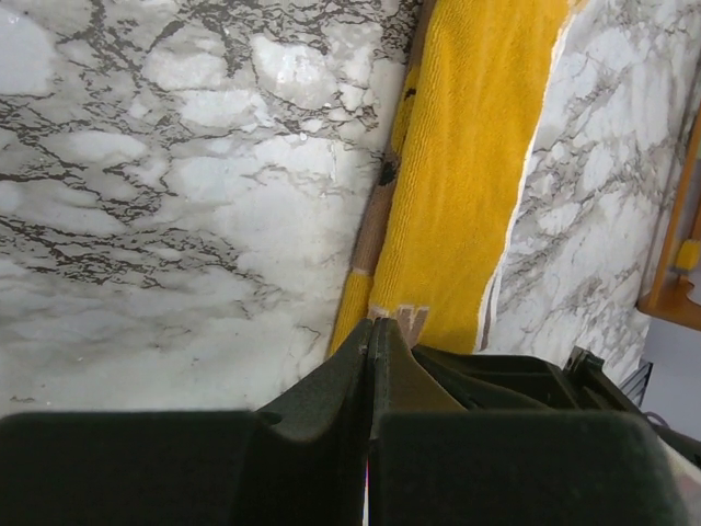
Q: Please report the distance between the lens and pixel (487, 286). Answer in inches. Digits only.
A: 12.3
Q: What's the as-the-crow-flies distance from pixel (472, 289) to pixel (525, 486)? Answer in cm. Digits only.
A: 27.8
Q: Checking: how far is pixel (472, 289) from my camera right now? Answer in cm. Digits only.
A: 29.9
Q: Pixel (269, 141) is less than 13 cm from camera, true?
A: no
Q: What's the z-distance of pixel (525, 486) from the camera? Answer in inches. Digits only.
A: 1.2
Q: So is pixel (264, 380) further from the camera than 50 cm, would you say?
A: no
